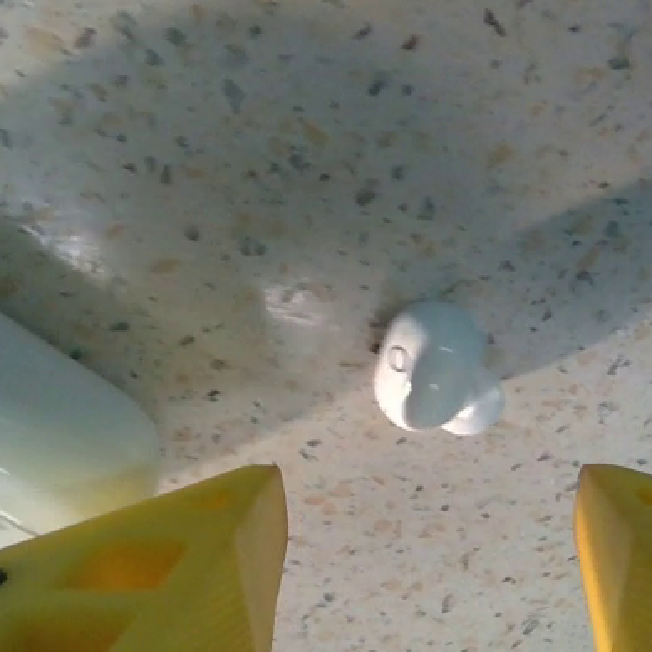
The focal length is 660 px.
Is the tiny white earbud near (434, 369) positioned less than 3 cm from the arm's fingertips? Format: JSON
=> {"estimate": true}
